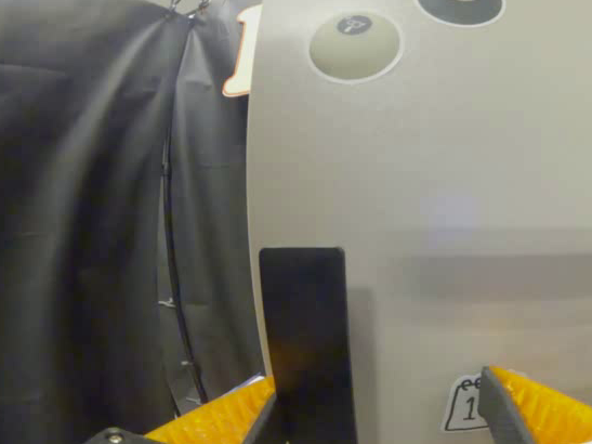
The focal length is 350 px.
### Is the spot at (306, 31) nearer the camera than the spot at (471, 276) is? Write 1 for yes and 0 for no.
0

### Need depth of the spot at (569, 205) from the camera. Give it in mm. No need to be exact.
111 millimeters, roughly.

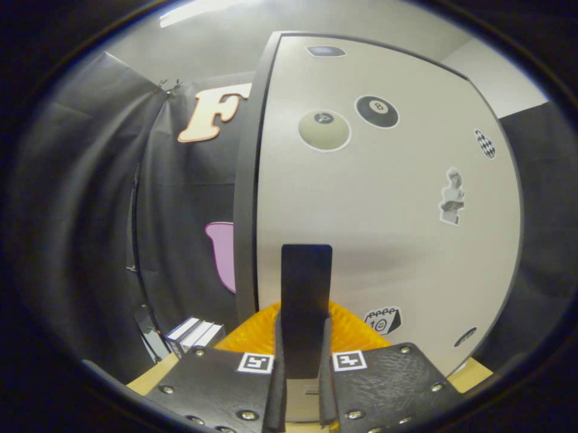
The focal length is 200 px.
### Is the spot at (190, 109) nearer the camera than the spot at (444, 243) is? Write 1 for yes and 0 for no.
0

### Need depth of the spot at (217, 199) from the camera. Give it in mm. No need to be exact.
647 millimeters, roughly.

